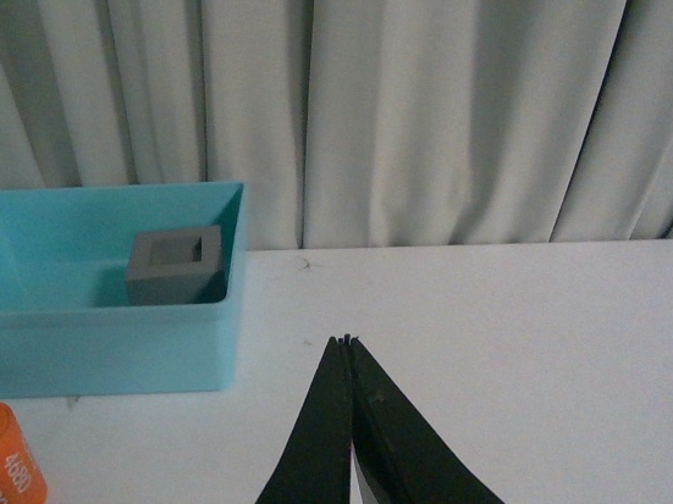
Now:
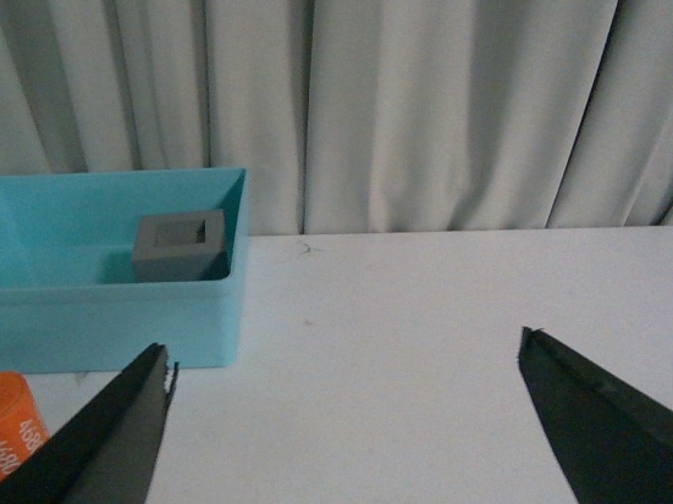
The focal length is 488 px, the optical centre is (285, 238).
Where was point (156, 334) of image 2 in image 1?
[152, 358]
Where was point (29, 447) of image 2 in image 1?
[16, 482]
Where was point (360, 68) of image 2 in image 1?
[361, 80]
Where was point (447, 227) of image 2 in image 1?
[449, 241]
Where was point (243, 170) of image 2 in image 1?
[241, 184]
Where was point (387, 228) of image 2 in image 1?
[388, 242]
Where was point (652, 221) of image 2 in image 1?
[658, 234]
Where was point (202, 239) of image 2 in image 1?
[198, 258]
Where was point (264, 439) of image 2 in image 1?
[263, 469]
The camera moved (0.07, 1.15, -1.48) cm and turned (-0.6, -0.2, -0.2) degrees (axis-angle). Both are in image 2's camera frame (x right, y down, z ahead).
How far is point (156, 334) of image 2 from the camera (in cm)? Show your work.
Same point in image 1: (152, 358)
Lens distortion: small
With the camera's turn undone = (152, 358) rotated by (0.6, 0.2, 0.2) degrees = (154, 352)
Disparity in y = 352 − 334 = 18 px
Pixels from centre = 352 − 238 = 114 px
Depth = (focal length × move down − pixels from centre × move ahead) / disparity = (488 × 1.15 − 114 × (-1.48)) / 18 = (561.2 − (-168.72)) / 18 = 729.92 / 18 = 40.6 cm
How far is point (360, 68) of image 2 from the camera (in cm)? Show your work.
Same point in image 1: (361, 80)
Lens distortion: small
With the camera's turn undone = (361, 80) rotated by (0.6, 0.2, 0.2) degrees = (364, 75)
Disparity in y = 75 − 68 = 7 px, too small to triangulate
Depth ≈ 51.1 cm
